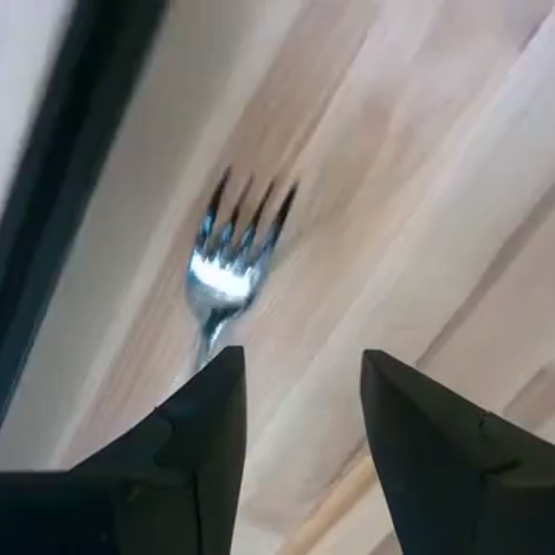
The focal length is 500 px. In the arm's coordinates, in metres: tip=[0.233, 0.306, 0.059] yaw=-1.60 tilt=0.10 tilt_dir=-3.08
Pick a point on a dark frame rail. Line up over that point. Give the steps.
Dark frame rail: pixel (56, 201)
Going straight down, the gripper lands at: (288, 251)
Offset right in the image ≈ -0.069 m
Offset up in the image ≈ 0.024 m
Image right, in the arm's axes = (cos(yaw), sin(yaw)) = (cos(-1.60), sin(-1.60)) = (-0.029, -1.000)
Image up, in the arm's axes = (-sin(yaw), cos(yaw)) = (1.000, -0.029)
Move = offset right × image right + offset up × image up = -0.069 × (-0.029, -1.000) + 0.024 × (1.000, -0.029) = (0.026, 0.068) m
New position = tip + move = (0.233, 0.306) + (0.026, 0.068) = (0.259, 0.374) m
Distance to move = √(0.026² + 0.068²) = 0.073 m
Lined up before moving (within 0.02 m)? 0.073 ≥ 0.02, so no
